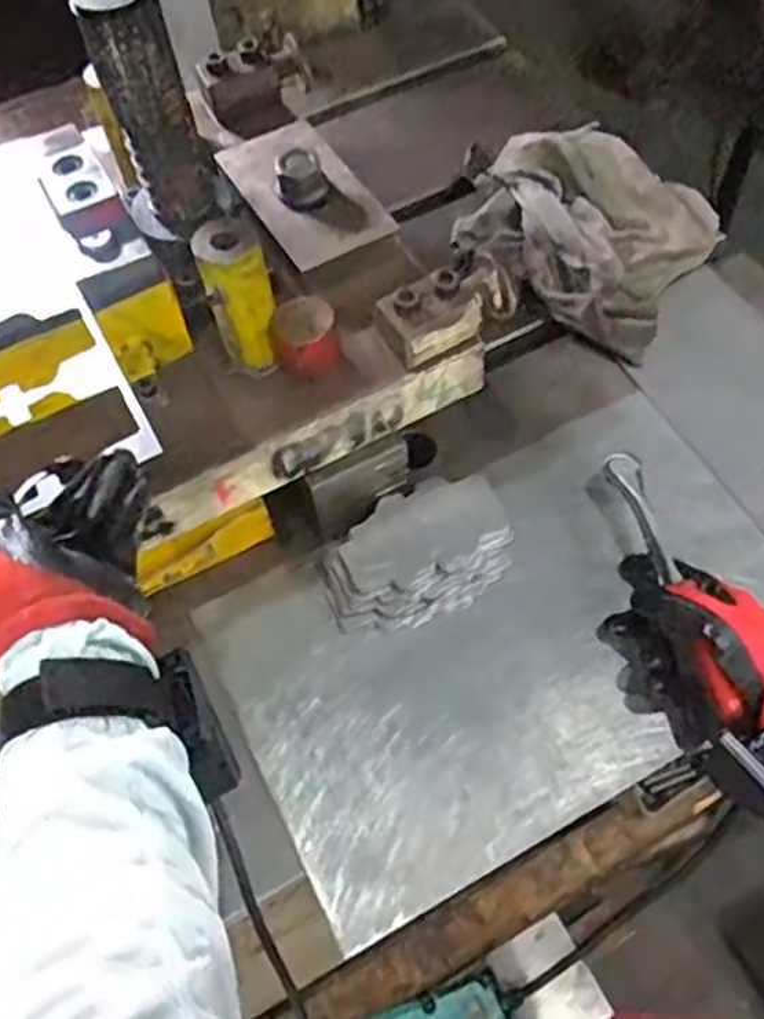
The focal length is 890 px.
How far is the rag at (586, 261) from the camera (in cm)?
79.3
